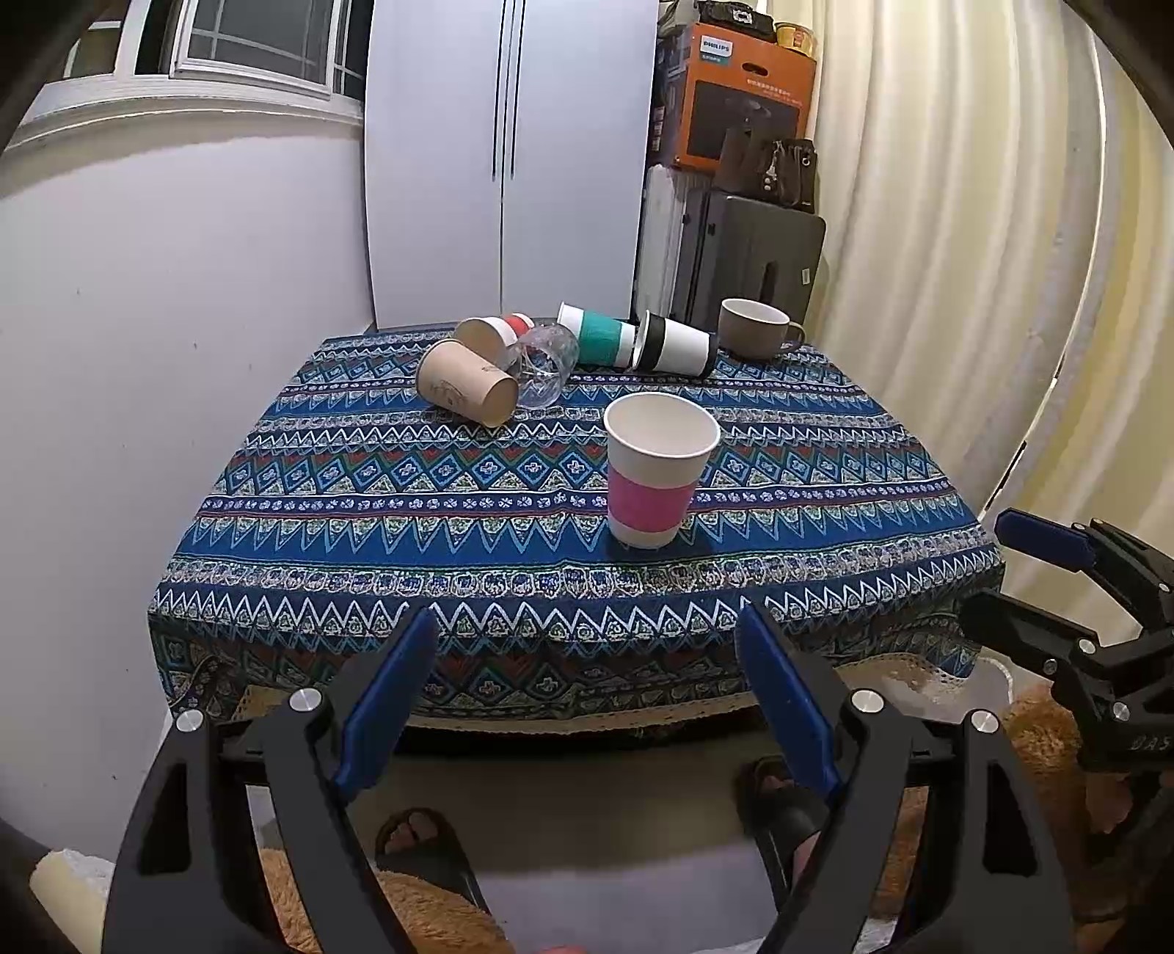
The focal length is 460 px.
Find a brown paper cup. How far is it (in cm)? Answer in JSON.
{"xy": [454, 379], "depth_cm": 39.4}
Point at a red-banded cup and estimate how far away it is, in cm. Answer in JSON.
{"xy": [662, 439], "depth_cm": 29.3}
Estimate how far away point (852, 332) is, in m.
1.10
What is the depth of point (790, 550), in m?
0.33
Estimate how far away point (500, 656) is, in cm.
26.1
